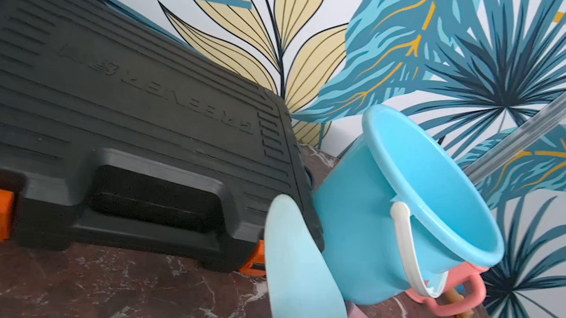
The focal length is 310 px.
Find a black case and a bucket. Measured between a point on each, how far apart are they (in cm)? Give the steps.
Black case: pixel (34, 97), depth ≈ 24.0 cm
Bucket: pixel (408, 223), depth ≈ 28.4 cm
Gap across the image ≈ 32.0 cm
Depth gap = 28.4 − 24.0 = 4.4 cm
Total distance = √(gap across the image² + depth gap²) = √(32.0² + 4.4²) = 32.3 cm
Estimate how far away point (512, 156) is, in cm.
76.3
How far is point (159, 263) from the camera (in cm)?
30.6
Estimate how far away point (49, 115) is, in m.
0.24
